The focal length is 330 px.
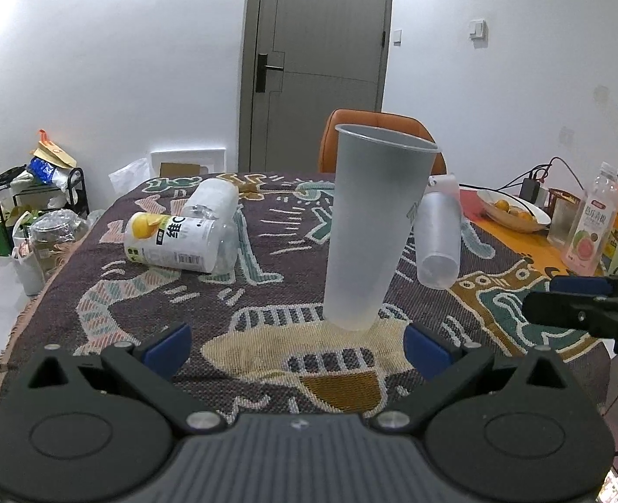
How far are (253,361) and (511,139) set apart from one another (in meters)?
1.168

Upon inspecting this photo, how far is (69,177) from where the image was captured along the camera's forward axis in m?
1.392

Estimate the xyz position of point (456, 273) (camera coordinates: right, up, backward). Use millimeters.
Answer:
(177, -26, -360)

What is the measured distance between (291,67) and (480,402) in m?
1.905

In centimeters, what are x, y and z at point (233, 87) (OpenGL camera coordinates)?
(-41.8, 91.0, -160.7)

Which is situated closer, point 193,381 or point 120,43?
point 193,381

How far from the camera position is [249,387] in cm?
23.4

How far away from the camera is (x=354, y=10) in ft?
5.007

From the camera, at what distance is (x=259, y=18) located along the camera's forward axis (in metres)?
1.439

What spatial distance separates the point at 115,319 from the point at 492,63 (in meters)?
1.392

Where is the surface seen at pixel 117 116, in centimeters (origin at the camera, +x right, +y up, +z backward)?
(-108.2, 76.7, -148.7)

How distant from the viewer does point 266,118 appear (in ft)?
5.724

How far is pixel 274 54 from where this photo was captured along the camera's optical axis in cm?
156.8

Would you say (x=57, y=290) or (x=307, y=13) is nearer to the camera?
(x=57, y=290)

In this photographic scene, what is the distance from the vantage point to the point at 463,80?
114.7 centimetres

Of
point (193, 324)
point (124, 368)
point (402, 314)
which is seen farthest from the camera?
point (402, 314)

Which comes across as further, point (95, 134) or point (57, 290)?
point (95, 134)

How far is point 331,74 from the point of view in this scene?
67.02 inches

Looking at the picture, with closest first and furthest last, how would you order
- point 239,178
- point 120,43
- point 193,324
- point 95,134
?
point 193,324, point 239,178, point 120,43, point 95,134

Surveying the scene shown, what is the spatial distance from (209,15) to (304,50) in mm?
582

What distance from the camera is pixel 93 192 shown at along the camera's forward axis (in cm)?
164.9

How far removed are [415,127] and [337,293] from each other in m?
0.946

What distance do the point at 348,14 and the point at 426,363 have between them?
2030mm
